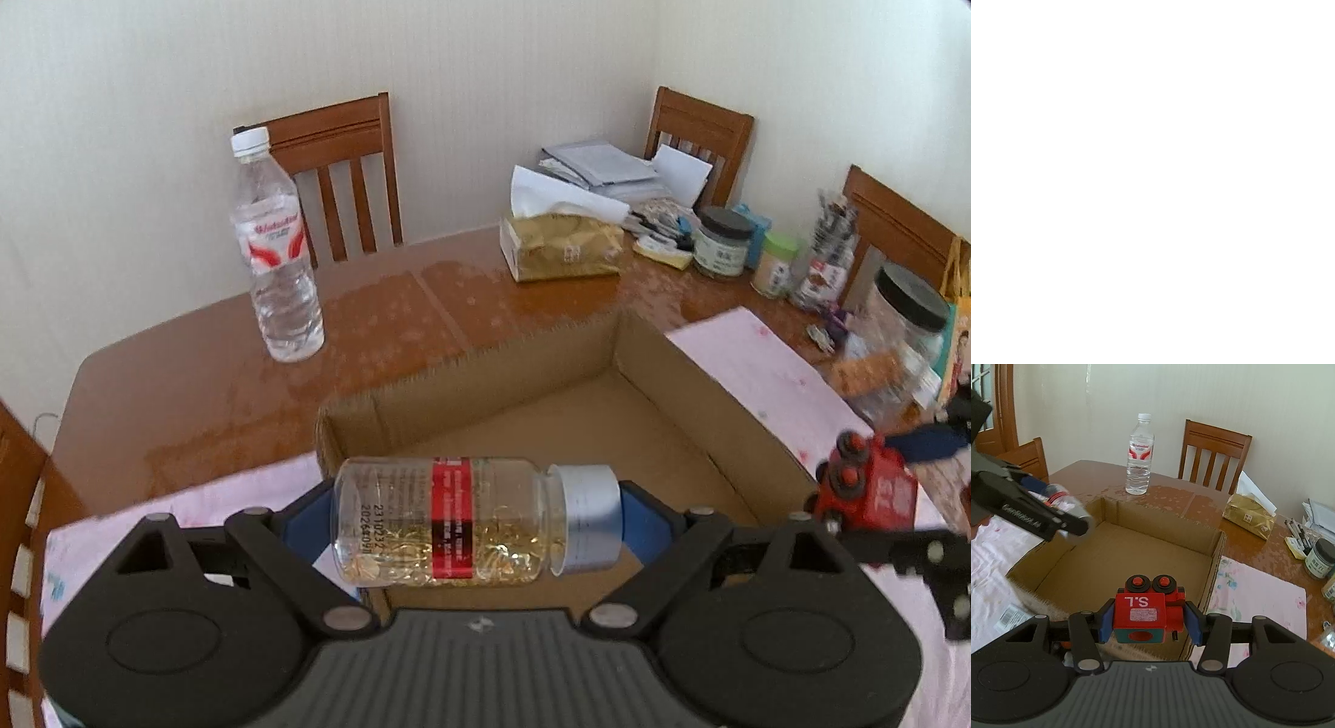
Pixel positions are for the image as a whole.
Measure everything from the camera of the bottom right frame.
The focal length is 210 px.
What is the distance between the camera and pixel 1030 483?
231 millimetres

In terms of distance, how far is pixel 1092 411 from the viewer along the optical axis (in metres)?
1.210

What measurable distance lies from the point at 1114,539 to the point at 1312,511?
1.092m

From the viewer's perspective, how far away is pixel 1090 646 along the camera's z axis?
67mm

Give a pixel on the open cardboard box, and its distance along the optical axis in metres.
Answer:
(1130,554), 0.372 metres

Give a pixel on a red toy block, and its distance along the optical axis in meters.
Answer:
(1144, 610), 0.123 meters

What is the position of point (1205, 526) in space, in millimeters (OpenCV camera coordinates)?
(92, -36, 361)

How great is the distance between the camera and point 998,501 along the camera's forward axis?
0.106 meters

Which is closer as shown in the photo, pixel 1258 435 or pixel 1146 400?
pixel 1258 435

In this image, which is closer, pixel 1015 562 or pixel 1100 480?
pixel 1015 562

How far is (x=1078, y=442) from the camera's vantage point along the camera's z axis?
1412 millimetres

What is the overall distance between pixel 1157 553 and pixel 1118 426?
1211 millimetres

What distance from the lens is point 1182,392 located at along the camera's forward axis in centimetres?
96.0

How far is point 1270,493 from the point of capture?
1127mm

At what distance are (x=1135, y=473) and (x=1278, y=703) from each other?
544 millimetres

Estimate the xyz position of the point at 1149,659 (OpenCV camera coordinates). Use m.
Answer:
(-0.003, 0.114, 0.188)

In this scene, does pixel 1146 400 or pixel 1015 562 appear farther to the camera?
pixel 1146 400

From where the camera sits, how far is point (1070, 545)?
355 mm

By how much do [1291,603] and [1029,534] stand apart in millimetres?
559
